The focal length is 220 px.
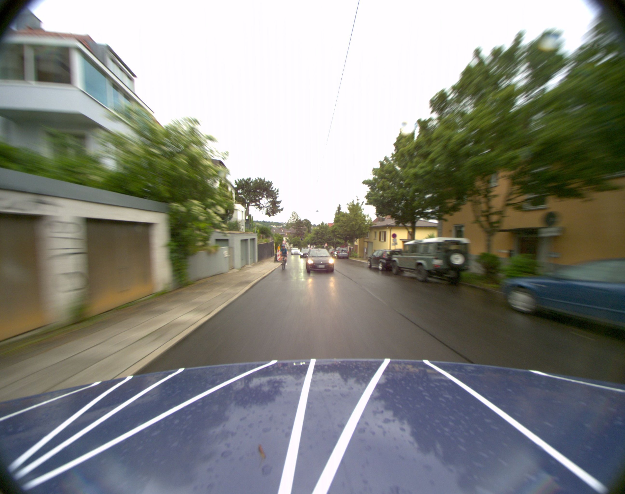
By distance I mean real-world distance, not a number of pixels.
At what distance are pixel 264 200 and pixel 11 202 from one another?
3934 centimetres

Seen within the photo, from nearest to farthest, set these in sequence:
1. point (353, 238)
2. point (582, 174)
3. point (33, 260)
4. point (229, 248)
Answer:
point (33, 260) < point (582, 174) < point (229, 248) < point (353, 238)

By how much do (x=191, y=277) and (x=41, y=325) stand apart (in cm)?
497

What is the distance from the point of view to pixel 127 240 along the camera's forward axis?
19.0ft

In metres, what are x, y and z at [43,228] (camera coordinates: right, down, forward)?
(-4.79, -0.37, 3.89)

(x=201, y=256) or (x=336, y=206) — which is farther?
(x=336, y=206)

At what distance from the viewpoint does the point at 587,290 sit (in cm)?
404

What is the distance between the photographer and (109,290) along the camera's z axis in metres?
5.25

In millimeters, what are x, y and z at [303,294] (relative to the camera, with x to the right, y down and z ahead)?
(-363, 1567, 7661)

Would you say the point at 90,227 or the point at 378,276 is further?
the point at 378,276

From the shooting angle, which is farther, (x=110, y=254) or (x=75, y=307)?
(x=110, y=254)

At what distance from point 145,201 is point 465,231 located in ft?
59.9

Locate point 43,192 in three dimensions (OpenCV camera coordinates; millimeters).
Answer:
(-4684, -990, 3805)

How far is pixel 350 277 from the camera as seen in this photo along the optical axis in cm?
1136

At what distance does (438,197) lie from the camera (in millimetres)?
13109

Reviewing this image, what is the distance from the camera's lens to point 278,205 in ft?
141

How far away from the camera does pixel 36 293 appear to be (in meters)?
3.85

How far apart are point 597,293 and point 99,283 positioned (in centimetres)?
994

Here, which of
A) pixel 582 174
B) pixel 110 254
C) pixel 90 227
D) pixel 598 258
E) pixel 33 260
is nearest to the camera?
pixel 33 260

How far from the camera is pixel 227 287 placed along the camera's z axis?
8.70m

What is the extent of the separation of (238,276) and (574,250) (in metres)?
15.6

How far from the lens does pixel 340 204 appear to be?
6379 cm

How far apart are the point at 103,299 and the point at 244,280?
544 centimetres
